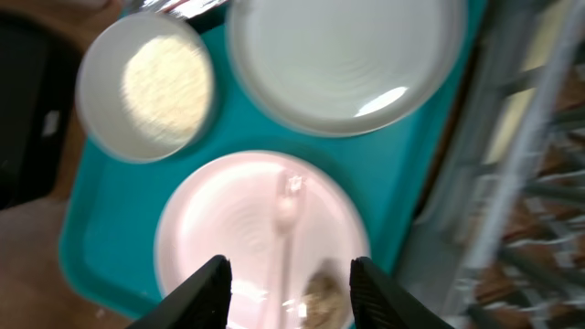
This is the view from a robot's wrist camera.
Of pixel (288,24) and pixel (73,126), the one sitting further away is pixel (73,126).
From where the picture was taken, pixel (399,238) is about 9.5 inches away.
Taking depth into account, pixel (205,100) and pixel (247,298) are 7.3 inches apart.
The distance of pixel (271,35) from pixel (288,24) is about 0.7 inches.
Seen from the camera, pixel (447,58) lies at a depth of 9.1 inches.
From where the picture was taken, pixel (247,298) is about 10.8 inches away.
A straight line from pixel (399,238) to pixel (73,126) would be 13.2 inches long.
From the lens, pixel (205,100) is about 10.2 inches away.
